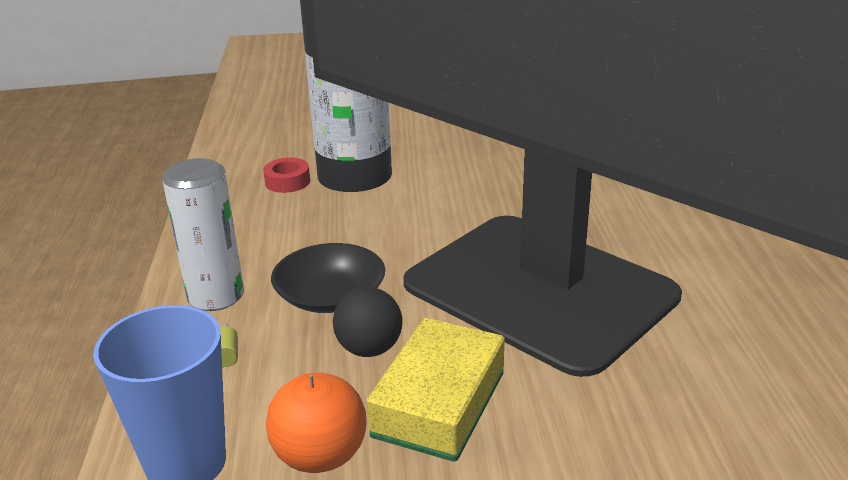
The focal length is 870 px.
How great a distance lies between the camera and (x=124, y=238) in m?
2.52

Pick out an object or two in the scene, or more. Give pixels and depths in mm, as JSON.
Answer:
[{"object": "can", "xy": [204, 233], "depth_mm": 754}]

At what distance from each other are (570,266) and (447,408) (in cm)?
22.0

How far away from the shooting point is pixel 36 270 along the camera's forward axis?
7.815 feet

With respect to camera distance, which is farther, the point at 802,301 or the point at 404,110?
the point at 404,110

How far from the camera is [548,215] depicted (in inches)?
30.60

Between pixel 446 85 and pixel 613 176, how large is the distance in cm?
18.1

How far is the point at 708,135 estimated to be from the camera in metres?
0.62

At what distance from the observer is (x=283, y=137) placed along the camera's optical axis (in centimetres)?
112.4

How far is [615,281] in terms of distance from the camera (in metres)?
0.81

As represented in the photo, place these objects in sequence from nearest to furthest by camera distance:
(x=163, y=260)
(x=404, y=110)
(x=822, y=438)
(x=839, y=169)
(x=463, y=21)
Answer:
(x=839, y=169) → (x=822, y=438) → (x=463, y=21) → (x=163, y=260) → (x=404, y=110)

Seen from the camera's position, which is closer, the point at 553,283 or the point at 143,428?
the point at 143,428

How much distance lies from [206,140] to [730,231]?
0.65 m

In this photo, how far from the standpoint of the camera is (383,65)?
0.83 m

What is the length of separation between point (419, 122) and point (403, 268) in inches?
13.87

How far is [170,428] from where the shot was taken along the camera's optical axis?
57.4 cm

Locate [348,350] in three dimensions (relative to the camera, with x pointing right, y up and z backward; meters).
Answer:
(-0.063, -0.092, -0.721)

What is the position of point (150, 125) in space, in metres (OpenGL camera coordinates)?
(-1.007, 0.422, -3.207)
